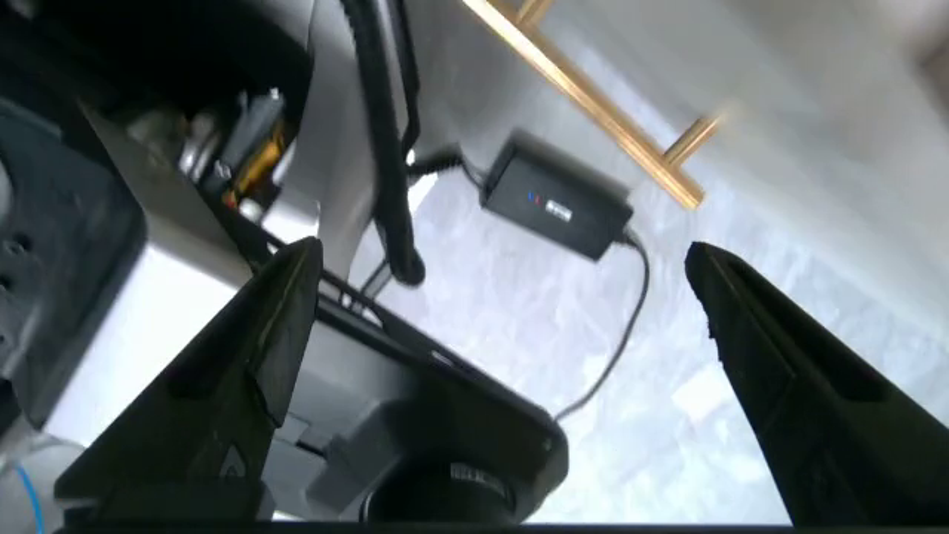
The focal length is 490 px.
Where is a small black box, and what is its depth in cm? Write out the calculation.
Location: (561, 198)
Endpoints: (539, 235), (579, 163)
Apparent size = √((579 − 539)² + (235 − 163)²) = 82 px
Physical size ≈ 11.6 cm
Depth = focal length × physical size ÷ apparent size = 490 × 11.6 ÷ 82 = 69.3 cm
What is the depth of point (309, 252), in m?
0.113
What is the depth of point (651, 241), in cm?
74.3
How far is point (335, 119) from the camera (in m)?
0.413
